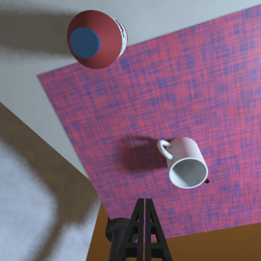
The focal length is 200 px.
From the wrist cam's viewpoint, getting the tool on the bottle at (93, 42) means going up.
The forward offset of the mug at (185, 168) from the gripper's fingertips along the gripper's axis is 29.0 centimeters.
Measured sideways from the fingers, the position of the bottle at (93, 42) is 5.6 centimeters to the left.
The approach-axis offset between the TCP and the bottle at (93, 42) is 14.5 centimeters.
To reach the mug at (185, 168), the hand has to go right.
